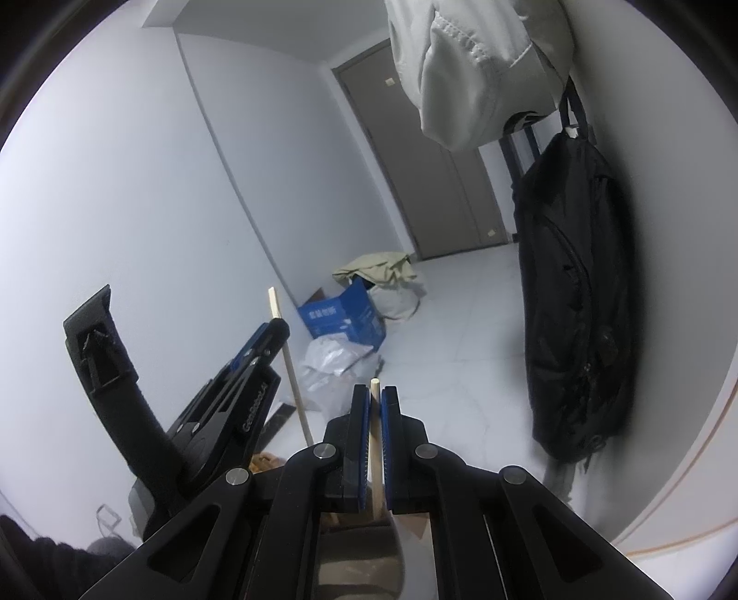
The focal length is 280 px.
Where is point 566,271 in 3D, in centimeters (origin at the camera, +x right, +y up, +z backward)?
(16.1, 4.1, -20.0)

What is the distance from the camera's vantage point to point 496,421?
0.78 m

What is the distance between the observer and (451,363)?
3.648ft

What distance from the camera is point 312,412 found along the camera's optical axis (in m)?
1.18

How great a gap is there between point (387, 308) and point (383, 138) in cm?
144.8

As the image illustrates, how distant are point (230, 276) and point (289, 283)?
33.0 centimetres

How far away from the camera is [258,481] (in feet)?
0.22

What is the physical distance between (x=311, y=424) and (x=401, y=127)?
2117 mm

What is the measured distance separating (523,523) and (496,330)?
1.23 meters

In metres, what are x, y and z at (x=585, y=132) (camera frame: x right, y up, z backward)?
(0.210, 0.187, -0.178)

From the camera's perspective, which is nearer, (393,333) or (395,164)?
(393,333)

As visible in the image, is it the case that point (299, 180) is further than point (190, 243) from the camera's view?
Yes

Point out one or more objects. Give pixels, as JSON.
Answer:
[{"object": "thin round wooden stick", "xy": [375, 443]}]

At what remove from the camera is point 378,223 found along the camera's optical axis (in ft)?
6.95

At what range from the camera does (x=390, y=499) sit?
6.4cm

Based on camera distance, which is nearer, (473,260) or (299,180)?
(299,180)

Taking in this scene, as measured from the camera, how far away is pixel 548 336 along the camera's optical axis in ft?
0.79

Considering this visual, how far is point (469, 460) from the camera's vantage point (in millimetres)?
704
